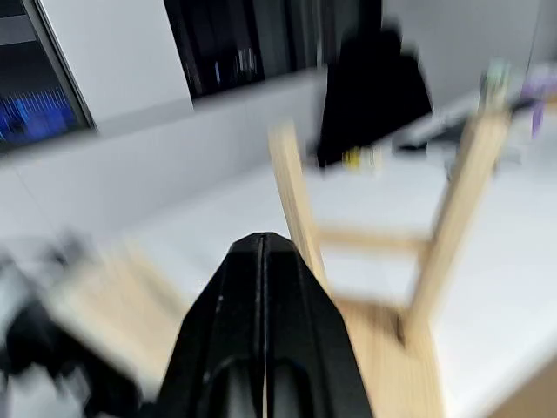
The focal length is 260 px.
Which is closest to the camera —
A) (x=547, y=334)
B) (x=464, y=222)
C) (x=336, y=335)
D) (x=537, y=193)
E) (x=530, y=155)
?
(x=336, y=335)

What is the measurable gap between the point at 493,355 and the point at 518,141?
754mm

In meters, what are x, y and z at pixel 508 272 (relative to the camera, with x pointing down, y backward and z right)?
(0.064, -0.356, 0.321)

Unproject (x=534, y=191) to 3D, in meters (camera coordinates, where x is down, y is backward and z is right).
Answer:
(-0.065, -0.513, 0.517)

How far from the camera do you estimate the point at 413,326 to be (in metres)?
0.267

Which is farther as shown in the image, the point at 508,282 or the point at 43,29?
the point at 43,29

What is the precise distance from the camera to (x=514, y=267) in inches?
14.20

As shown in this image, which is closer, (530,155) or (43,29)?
(530,155)

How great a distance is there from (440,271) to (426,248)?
2.5 centimetres

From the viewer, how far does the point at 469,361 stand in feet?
0.883

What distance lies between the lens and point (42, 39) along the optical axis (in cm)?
98.2

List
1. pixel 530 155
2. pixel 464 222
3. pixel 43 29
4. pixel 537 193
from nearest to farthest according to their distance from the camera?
pixel 464 222, pixel 537 193, pixel 530 155, pixel 43 29

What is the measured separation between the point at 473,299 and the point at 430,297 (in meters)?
0.141

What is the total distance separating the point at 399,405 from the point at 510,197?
501 mm

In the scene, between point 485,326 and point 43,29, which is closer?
point 485,326

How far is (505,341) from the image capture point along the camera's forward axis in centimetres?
27.9

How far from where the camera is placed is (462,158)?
0.191 m

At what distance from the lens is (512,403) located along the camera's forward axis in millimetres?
230

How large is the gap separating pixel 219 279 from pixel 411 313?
25.8 centimetres

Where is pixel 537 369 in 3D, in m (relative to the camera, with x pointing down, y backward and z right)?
(0.139, -0.248, 0.256)

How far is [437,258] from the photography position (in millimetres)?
225

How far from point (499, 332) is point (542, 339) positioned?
3.8 cm

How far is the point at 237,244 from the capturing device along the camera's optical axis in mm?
84
